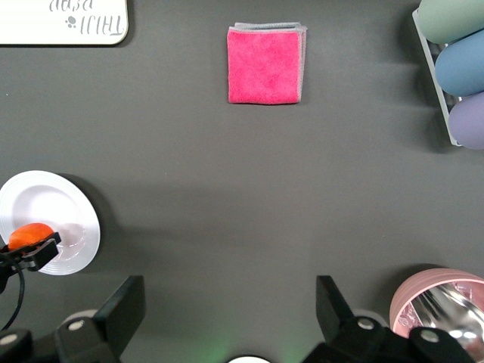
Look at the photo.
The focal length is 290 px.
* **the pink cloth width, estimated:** 12 cm
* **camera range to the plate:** 57 cm
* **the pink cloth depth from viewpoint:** 47 cm
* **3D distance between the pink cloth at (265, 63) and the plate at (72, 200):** 45 cm
